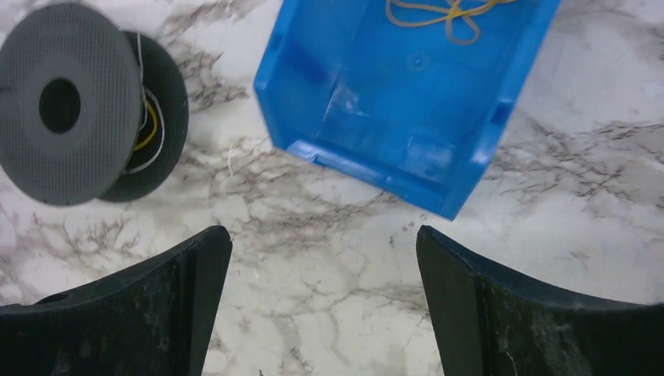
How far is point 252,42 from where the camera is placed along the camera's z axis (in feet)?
1.124

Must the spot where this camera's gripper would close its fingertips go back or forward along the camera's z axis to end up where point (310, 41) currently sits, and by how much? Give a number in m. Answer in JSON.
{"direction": "forward", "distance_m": 0.092}

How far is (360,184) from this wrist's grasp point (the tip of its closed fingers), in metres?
0.170

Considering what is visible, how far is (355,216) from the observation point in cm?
31.6

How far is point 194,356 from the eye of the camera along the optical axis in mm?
112

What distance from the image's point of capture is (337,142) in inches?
12.44

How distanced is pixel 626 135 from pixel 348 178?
220 mm

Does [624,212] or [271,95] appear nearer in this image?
[271,95]

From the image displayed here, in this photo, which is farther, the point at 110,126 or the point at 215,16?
the point at 215,16

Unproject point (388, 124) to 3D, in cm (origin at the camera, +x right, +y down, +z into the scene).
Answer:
(4.9, -5.8, 30.3)

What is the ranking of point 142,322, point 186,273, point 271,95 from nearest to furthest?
point 142,322, point 186,273, point 271,95

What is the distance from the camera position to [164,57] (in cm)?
36.9

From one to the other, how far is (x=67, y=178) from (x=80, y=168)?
1.9 centimetres

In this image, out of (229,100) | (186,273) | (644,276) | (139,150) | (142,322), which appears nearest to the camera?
(142,322)

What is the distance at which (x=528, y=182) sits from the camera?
0.905ft

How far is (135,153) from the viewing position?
1.239 feet

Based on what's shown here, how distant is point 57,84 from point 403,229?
0.367 metres

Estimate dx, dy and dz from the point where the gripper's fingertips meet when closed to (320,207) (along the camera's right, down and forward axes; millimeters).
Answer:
(-8, -2, 177)

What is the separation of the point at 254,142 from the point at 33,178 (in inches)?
8.95

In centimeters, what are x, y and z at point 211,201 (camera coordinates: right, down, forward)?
(-13.1, 1.2, 36.0)

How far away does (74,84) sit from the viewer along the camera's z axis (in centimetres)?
32.3

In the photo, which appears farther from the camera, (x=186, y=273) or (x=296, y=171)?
(x=296, y=171)

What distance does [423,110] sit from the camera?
0.295 m

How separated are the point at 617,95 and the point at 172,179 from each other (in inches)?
16.41

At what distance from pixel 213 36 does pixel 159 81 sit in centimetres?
7.8

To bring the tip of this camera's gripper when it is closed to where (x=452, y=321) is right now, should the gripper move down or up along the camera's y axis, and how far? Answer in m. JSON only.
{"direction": "down", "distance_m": 0.022}

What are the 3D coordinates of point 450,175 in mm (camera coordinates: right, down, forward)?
(97, -12, 282)
